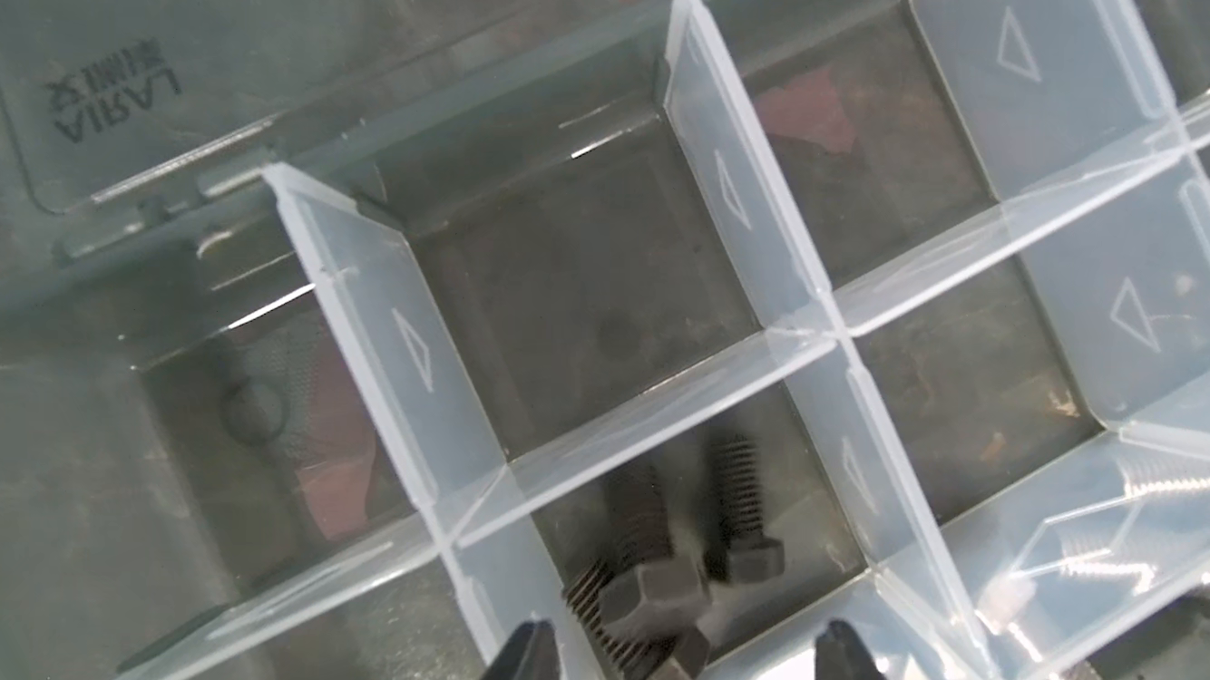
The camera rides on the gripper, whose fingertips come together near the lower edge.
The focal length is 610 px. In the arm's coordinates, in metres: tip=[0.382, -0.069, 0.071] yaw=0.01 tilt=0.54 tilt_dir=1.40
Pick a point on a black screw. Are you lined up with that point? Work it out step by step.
Black screw: at (658, 594)
Going straight down, the gripper lands at: (654, 576)
Error right in the image ≈ 0.002 m
Error up in the image ≈ -0.004 m
Image right, in the arm's axes = (cos(yaw), sin(yaw)) = (cos(0.01), sin(0.01)) = (1.000, 0.010)
Image up, in the arm's axes = (-sin(yaw), cos(yaw)) = (-0.010, 1.000)
Move = error right · image right + error up · image up = 0.002 · (1.000, 0.010) + (-0.004) · (-0.010, 1.000) = (0.002, -0.004) m
Goal = tip + move = (0.382, -0.069) + (0.002, -0.004) = (0.384, -0.073) m
Length of the move = √(0.002² + (-0.004)²) = 0.004 m
Lined up (within 0.02 m)? 0.004 < 0.02, so yes
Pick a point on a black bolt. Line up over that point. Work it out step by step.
Black bolt: at (749, 556)
Going straight down, the gripper lands at: (654, 576)
Error right in the image ≈ 0.022 m
Error up in the image ≈ 0.002 m
Image right, in the arm's axes = (cos(yaw), sin(yaw)) = (cos(0.01), sin(0.01)) = (1.000, 0.010)
Image up, in the arm's axes = (-sin(yaw), cos(yaw)) = (-0.010, 1.000)
Move = error right · image right + error up · image up = 0.022 · (1.000, 0.010) + 0.002 · (-0.010, 1.000) = (0.022, 0.002) m
Goal = tip + move = (0.382, -0.069) + (0.022, 0.002) = (0.404, -0.067) m
Length of the move = √(0.022² + 0.002²) = 0.022 m
Lined up already (within 0.02 m)? 0.022 ≥ 0.02, so no
